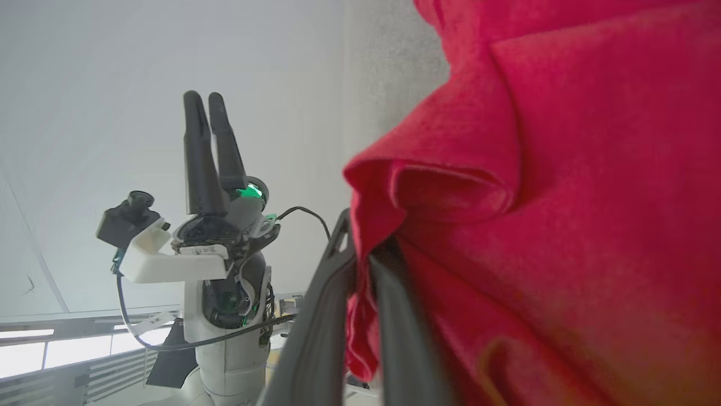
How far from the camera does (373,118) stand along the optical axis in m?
0.29

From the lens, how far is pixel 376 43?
0.866 feet
